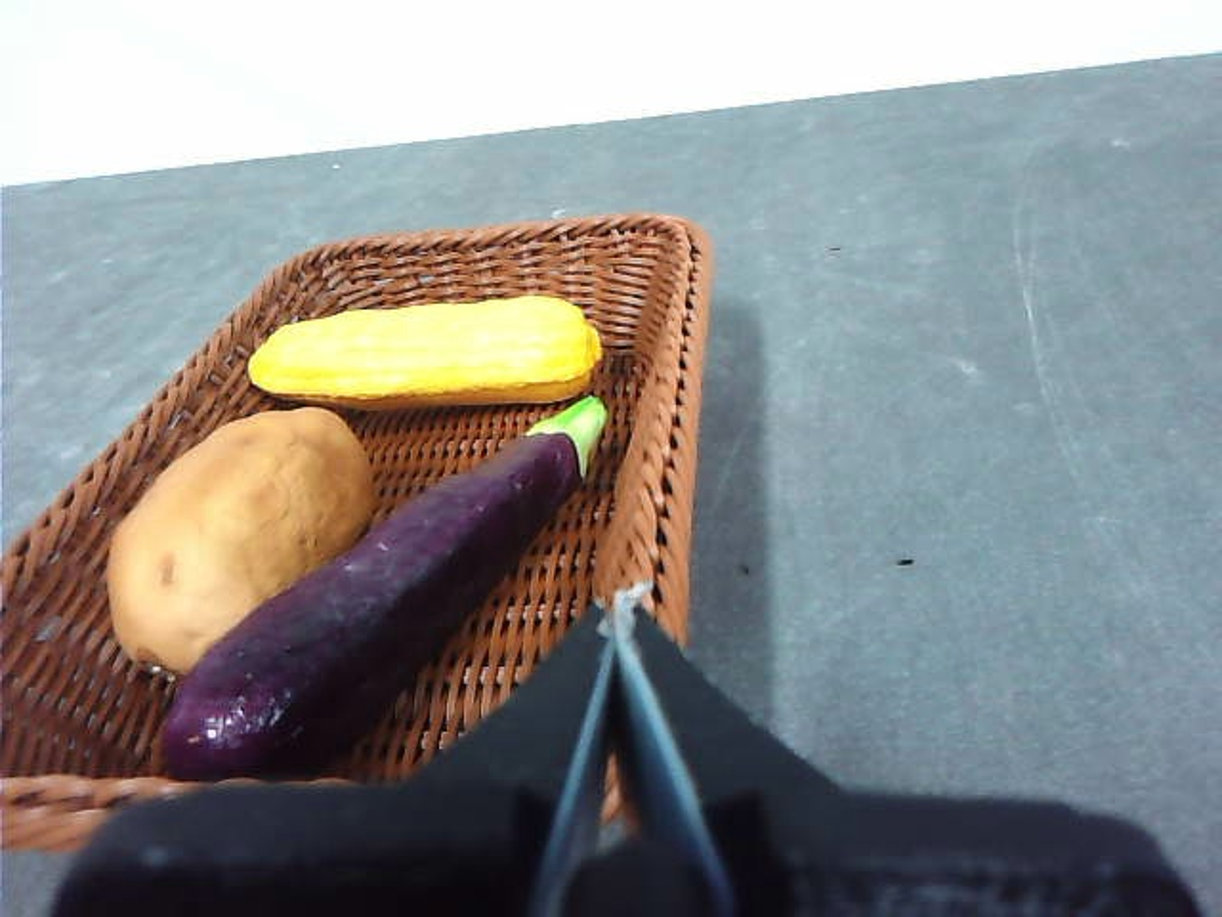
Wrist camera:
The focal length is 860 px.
Which direction, right or left, gets the basket at pixel (83,711) over to the purple eggplant at pixel (316,663)? -> Right.
Compared with 50 mm, is the yellow corn cob at pixel (527,348) narrower? (Y/N) -> Y.
Does the yellow corn cob at pixel (527,348) need to move down or up in the image so that it reaches the tan potato at pixel (270,497)? -> Down.
In this photo, which way must the basket at pixel (83,711) travel vertically to reach the yellow corn cob at pixel (527,348): up or down? -> Up.
Is the yellow corn cob at pixel (527,348) positioned on the right or on the left of the tan potato at pixel (270,497), as seen in the image? -> Right.
Tell me whether the yellow corn cob at pixel (527,348) has to head closer to the camera or farther from the camera to reach the purple eggplant at pixel (316,663). -> Closer.
